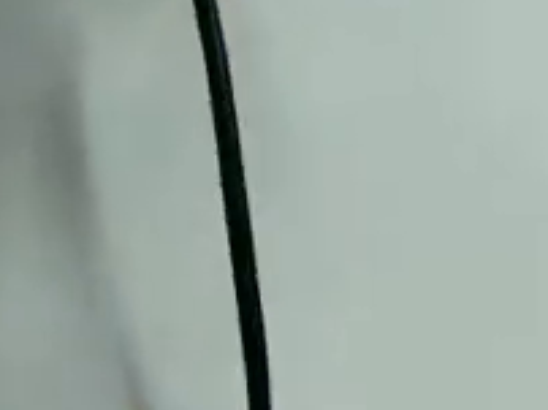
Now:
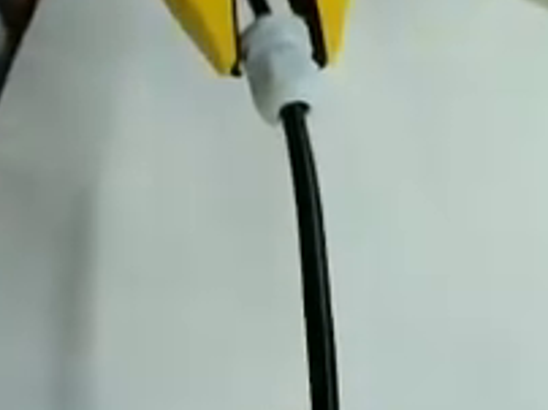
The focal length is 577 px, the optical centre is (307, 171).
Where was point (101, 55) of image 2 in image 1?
out of view
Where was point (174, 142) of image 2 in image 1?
[118, 34]
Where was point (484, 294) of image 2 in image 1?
[465, 109]
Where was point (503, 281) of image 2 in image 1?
[482, 95]
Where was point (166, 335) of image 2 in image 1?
[142, 204]
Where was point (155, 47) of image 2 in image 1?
out of view
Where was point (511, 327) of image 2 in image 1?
[502, 136]
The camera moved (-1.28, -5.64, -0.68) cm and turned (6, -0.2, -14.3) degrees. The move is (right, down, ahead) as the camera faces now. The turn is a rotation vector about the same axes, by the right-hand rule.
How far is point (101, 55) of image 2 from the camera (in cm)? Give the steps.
Same point in image 1: out of view, so can't triangulate
Depth ~ 37.2 cm
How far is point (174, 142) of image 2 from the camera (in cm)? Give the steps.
Same point in image 1: (118, 34)
Lens distortion: too large to triangulate
Depth ~ 34.7 cm
